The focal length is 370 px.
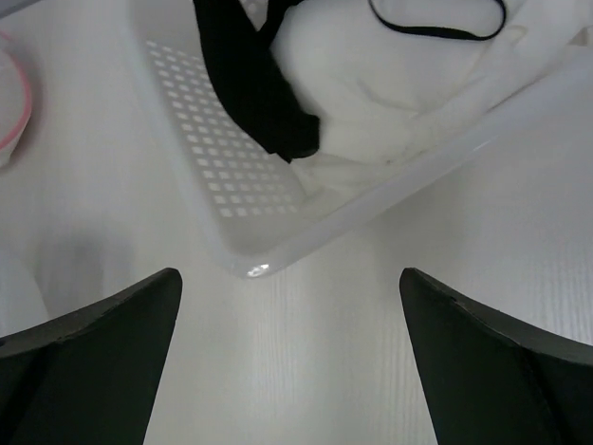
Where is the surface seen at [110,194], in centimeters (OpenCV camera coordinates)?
(-21.8, -3.2, 43.4)

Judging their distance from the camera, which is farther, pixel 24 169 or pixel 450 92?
pixel 24 169

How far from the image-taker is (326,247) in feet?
1.004

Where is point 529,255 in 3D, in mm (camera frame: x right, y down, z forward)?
(153, 22, 240)

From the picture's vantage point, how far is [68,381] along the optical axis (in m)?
0.076

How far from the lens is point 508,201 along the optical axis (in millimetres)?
248

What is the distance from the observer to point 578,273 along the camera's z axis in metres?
0.228

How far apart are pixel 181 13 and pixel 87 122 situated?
0.763ft

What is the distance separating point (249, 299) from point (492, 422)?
0.892 feet

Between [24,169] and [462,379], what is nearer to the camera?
[462,379]

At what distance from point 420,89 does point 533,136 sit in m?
0.090

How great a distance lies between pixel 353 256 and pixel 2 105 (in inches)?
19.35

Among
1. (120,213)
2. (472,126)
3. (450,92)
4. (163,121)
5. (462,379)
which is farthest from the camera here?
(120,213)

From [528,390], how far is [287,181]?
253 millimetres

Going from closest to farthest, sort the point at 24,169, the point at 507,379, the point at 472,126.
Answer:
the point at 507,379 < the point at 472,126 < the point at 24,169

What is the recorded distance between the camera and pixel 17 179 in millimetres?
529

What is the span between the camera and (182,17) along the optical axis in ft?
1.018

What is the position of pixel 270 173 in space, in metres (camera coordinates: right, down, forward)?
(-0.021, -0.040, 0.303)

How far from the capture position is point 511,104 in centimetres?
16.4

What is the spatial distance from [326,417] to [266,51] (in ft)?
0.911

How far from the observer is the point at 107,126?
0.445 meters

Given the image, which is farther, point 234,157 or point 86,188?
point 86,188

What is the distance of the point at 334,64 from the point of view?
0.228m
